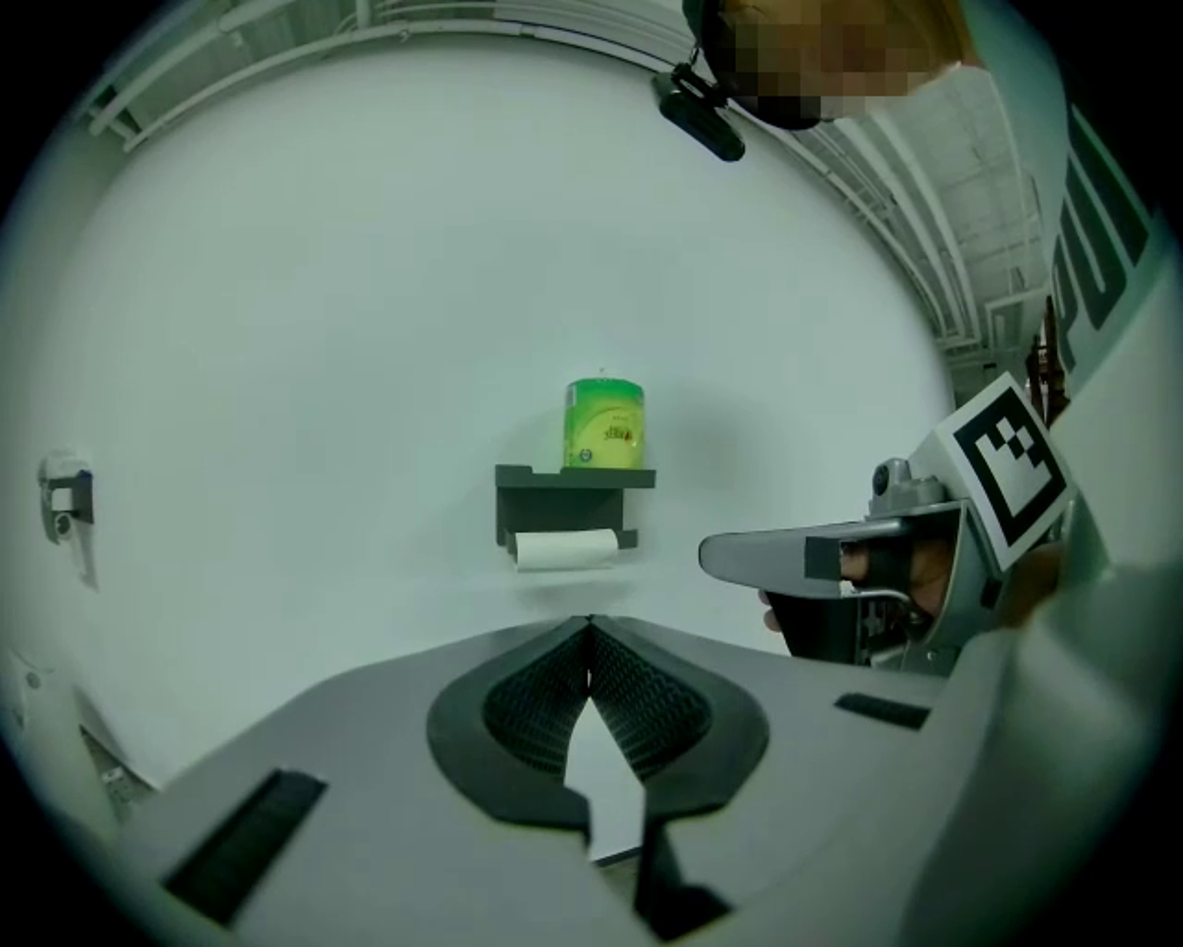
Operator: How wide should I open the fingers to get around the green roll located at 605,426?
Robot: Probably around 8.6 cm.
